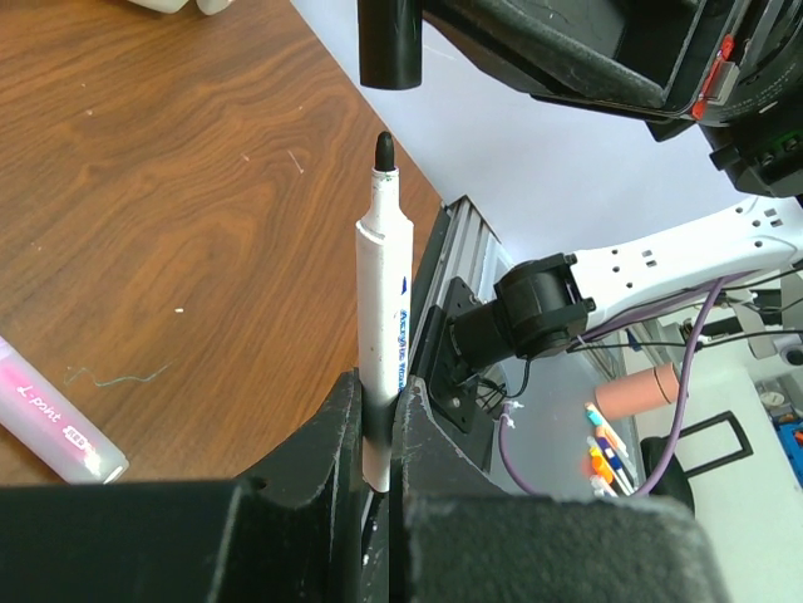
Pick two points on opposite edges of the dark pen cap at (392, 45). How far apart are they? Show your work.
Physical size ≈ 1.2 cm
Edge pixels: (359, 45), (422, 45)
Size in pixels = 422 - 359 = 63 px
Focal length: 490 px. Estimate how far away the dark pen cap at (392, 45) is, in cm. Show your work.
Depth = focal length · physical size / size in pixels = 490 · 1.2 / 63 = 9.3 cm
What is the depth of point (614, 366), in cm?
103.0
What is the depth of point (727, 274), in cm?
43.2
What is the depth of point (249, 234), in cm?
37.6
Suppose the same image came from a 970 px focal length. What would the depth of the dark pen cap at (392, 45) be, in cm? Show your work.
Depth = focal length · physical size / size in pixels = 970 · 1.2 / 63 = 18.5 cm
